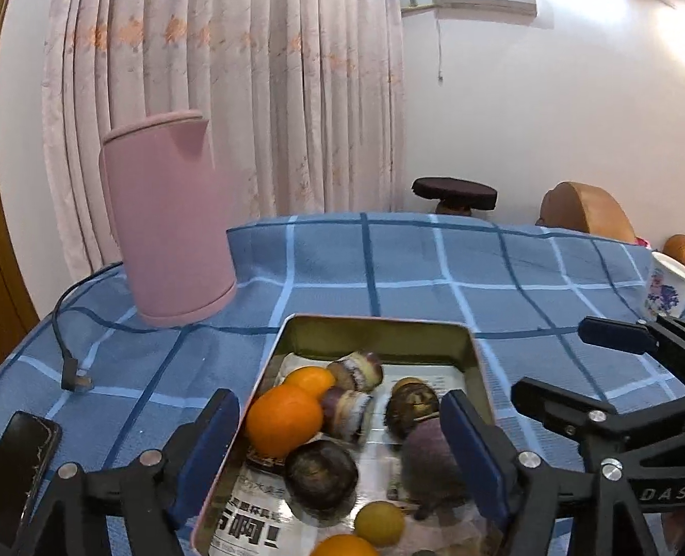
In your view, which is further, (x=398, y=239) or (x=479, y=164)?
(x=479, y=164)

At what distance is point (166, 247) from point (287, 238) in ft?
0.58

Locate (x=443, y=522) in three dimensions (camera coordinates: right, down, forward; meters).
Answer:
(0.060, 0.139, 0.136)

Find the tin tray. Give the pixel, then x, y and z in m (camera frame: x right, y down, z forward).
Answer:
(376, 326), at (0.027, 0.039, 0.253)

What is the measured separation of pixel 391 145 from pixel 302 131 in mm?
1147

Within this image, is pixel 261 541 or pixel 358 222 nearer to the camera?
pixel 261 541

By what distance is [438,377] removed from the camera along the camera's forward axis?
0.809 ft

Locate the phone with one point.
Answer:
(14, 479)

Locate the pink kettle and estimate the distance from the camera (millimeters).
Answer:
[166,222], 282 millimeters

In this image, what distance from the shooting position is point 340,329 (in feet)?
0.85

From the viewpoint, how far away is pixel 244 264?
1.419ft

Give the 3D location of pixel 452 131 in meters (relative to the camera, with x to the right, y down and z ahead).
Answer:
(0.899, -1.228, 2.320)

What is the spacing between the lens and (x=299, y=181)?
1.41m

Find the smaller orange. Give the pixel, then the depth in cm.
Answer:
(310, 380), 20.5 cm

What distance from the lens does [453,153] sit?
2.40 metres

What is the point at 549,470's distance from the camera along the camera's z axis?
59 mm

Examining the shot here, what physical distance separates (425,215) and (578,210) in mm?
1256

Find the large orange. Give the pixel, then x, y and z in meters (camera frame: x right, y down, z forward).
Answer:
(283,420), at (-0.032, 0.077, 0.158)

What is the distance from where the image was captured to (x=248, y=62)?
99.1 cm

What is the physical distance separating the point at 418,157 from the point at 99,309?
2624 millimetres

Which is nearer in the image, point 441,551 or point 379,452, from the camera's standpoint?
point 441,551

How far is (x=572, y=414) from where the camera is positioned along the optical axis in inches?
3.70
